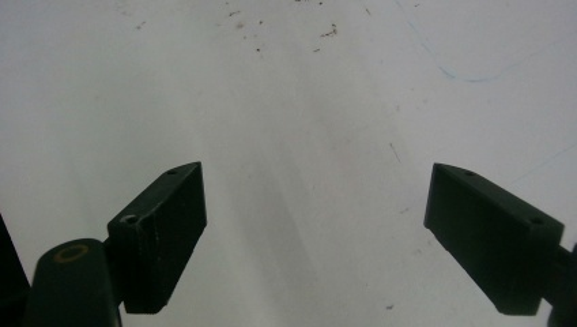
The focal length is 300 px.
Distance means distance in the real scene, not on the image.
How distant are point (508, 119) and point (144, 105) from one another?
0.837 ft

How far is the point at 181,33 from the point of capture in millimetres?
204

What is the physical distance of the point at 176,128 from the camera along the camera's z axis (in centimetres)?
19.3

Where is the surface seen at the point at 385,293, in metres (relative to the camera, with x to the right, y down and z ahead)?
(0.062, 0.083, 0.187)

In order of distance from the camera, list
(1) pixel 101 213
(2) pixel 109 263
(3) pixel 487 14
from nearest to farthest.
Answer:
(2) pixel 109 263, (1) pixel 101 213, (3) pixel 487 14

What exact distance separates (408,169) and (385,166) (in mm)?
16

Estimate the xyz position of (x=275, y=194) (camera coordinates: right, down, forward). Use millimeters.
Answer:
(-8, 20, 192)

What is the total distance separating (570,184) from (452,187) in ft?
0.65

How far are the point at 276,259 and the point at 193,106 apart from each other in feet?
0.37

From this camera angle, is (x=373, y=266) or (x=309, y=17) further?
(x=309, y=17)

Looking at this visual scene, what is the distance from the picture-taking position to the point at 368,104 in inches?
8.13

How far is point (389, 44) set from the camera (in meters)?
0.21

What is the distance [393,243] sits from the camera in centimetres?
19.3

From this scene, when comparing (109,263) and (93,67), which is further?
(93,67)

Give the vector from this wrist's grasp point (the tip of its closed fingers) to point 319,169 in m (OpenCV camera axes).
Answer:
(0.012, -0.002, 0.084)

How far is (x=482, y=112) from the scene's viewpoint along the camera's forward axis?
0.698 ft

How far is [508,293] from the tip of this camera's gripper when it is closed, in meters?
0.07

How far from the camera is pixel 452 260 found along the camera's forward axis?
7.63 inches

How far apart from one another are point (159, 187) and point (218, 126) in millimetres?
120

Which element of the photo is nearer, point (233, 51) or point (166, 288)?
point (166, 288)

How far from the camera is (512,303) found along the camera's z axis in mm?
68

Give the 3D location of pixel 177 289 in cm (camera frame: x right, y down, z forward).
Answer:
(-6.7, 7.6, 17.8)

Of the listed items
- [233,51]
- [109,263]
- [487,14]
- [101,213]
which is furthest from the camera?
[487,14]

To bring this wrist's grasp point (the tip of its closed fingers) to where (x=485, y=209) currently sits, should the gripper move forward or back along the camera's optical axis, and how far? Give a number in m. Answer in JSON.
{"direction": "back", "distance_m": 0.038}

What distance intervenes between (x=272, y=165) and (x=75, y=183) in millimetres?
123

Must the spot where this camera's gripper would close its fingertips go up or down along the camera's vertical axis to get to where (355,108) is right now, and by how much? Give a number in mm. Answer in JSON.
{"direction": "up", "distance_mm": 45}

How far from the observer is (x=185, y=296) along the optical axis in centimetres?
17.8
